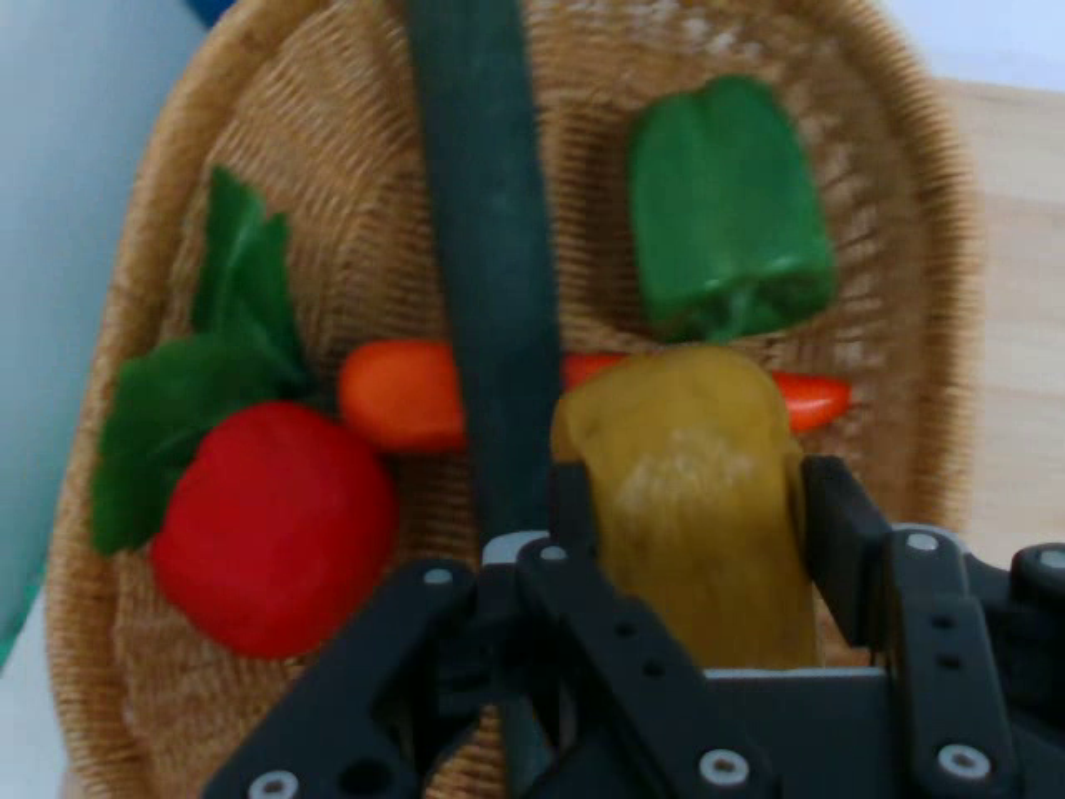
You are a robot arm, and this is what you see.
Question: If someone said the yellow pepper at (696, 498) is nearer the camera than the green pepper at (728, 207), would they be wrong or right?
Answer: right

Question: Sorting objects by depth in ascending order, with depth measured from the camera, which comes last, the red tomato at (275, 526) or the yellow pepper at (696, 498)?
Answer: the red tomato

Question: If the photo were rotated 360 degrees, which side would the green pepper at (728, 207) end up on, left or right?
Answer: right

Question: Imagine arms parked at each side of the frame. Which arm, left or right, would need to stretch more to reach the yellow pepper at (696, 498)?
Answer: left

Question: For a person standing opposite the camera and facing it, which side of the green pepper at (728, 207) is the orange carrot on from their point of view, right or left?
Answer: right

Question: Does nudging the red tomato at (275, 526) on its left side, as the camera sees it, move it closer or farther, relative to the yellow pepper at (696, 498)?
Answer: closer

